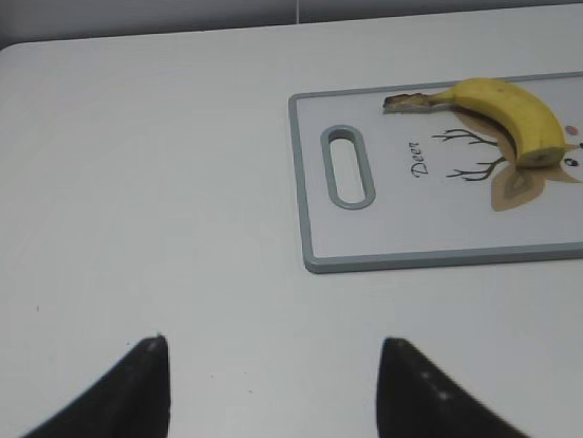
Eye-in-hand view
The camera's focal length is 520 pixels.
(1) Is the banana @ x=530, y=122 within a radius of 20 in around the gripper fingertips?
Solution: yes
